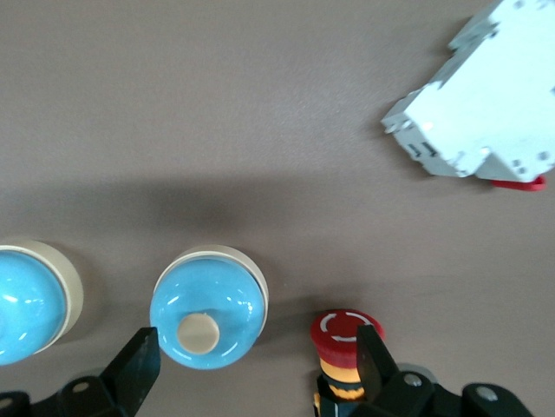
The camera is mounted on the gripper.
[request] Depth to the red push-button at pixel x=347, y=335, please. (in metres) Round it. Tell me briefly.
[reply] I'd say 0.17m.
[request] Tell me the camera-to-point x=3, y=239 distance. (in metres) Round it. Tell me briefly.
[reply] I'd estimate 0.19m.
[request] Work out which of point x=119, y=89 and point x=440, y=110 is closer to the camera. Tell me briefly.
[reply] Closer: point x=440, y=110
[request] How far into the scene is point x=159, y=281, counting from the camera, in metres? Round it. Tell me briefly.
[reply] Depth: 0.17m.
